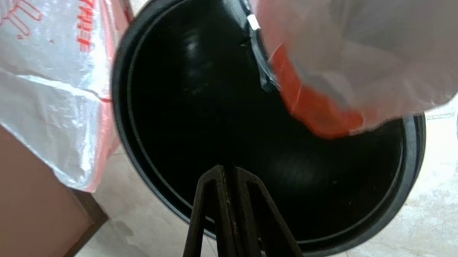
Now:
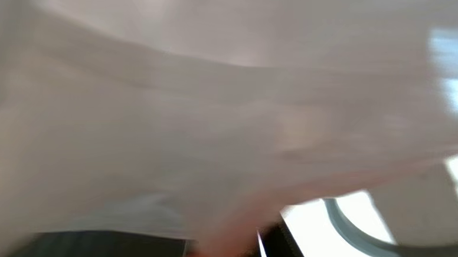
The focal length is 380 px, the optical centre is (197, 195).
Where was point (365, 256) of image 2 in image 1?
out of view
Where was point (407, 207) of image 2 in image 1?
out of view
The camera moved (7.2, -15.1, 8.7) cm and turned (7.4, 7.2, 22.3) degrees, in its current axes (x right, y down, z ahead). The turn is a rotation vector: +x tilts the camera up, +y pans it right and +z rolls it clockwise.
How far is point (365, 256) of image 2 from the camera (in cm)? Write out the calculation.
In image 1: out of view, so can't triangulate
Depth ≈ 48.0 cm
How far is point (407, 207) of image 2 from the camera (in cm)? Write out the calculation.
In image 1: out of view, so can't triangulate
Depth ≈ 42.0 cm
